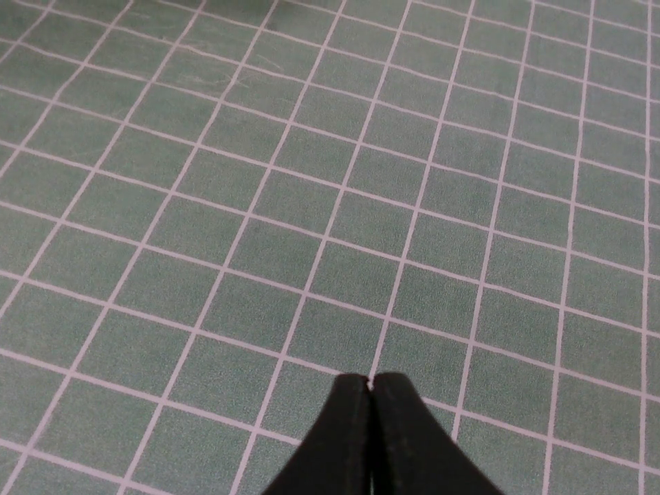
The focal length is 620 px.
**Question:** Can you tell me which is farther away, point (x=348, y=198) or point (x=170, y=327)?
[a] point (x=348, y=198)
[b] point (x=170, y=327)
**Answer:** a

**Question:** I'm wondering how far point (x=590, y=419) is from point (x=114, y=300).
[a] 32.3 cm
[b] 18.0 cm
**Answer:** a

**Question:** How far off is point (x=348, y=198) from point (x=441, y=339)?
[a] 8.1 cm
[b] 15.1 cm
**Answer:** b

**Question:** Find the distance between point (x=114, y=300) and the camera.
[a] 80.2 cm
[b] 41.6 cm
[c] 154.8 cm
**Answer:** b

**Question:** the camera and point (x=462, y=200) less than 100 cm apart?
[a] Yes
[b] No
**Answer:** a

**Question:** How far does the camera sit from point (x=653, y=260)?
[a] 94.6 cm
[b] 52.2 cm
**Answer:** b

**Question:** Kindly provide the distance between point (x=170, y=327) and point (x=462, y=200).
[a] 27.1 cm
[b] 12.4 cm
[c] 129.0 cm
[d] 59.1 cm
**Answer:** a

